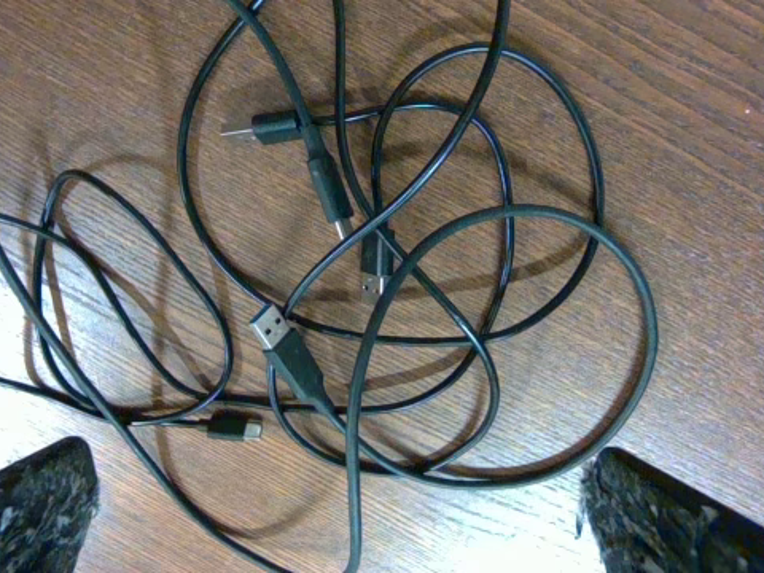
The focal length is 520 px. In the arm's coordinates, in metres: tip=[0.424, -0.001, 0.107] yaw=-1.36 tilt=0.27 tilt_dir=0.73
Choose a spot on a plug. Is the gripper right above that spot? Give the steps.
Plug: at (374, 255)
Going straight down, the gripper lands at: (390, 310)
Error right in the picture ~ -0.006 m
Error up in the picture ~ 0.023 m
Picture right, in the arm's axes = (cos(yaw), sin(yaw)) = (cos(-1.36), sin(-1.36)) = (0.209, -0.978)
Picture up, in the arm's axes = (-sin(yaw), cos(yaw)) = (0.978, 0.209)
Move = error right * picture right + error up * picture up = -0.006 * (0.209, -0.978) + 0.023 * (0.978, 0.209) = (0.021, 0.011) m
Goal = tip + move = (0.424, -0.001) + (0.021, 0.011) = (0.445, 0.010) m
Distance to move = sqrt(0.021**2 + 0.011**2) = 0.024 m
Lined up (within 0.02 m)? 0.024 >= 0.02, so no
